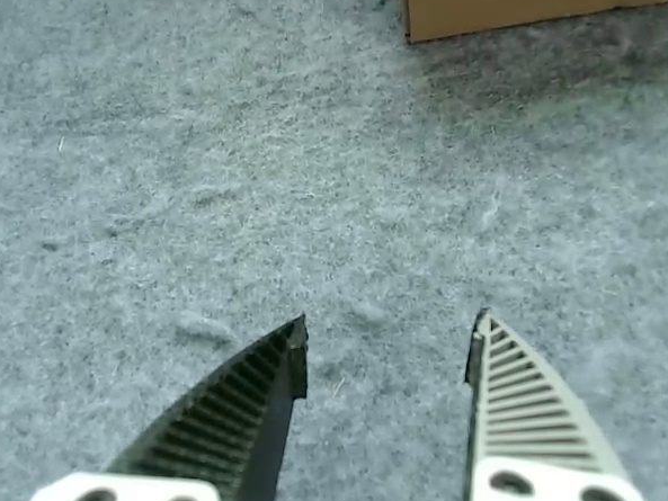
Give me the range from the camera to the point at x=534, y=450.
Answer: Measured from the camera, the point at x=534, y=450 is 83 mm away.
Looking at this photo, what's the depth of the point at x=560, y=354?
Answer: Looking through the camera, the point at x=560, y=354 is about 137 mm away.
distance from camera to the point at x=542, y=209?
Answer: The depth of the point at x=542, y=209 is 148 mm.
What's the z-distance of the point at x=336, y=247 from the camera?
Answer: The camera sees the point at x=336, y=247 at a depth of 158 mm.
